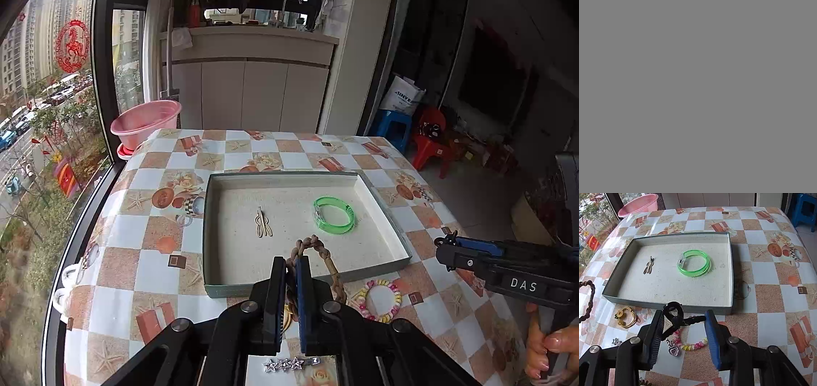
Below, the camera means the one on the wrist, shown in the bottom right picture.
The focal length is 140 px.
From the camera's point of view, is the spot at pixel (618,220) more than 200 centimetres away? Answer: No.
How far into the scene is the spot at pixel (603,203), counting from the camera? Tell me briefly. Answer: In this image, the depth of the spot at pixel (603,203) is roughly 83.8 centimetres.
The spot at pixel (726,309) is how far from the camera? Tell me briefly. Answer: Measured from the camera, the spot at pixel (726,309) is 23.4 centimetres away.
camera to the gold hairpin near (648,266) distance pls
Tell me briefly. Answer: The gold hairpin near (648,266) has a depth from the camera of 34.5 centimetres.
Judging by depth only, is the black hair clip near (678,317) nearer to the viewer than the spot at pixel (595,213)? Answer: Yes.
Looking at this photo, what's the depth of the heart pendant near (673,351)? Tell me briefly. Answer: The distance between the lens and the heart pendant near (673,351) is 22.9 centimetres.
